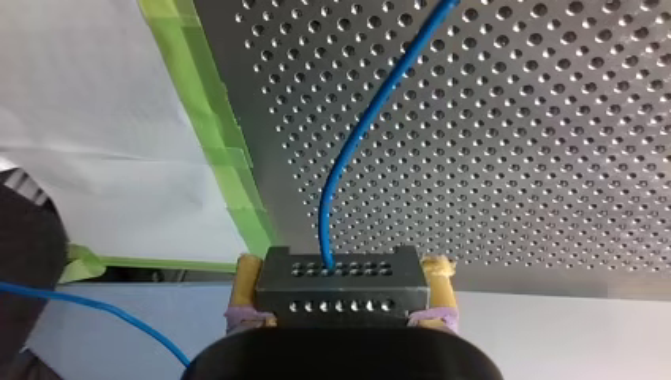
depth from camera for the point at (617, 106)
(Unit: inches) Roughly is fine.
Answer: 13 inches
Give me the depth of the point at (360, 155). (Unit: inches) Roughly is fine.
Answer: 16 inches
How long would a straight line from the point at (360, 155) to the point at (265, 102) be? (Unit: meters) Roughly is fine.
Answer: 0.09 meters
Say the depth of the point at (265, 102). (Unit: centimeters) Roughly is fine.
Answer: 38 centimeters
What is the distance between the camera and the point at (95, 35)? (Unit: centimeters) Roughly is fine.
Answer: 35 centimeters
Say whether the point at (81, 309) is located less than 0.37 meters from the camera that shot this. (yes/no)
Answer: No
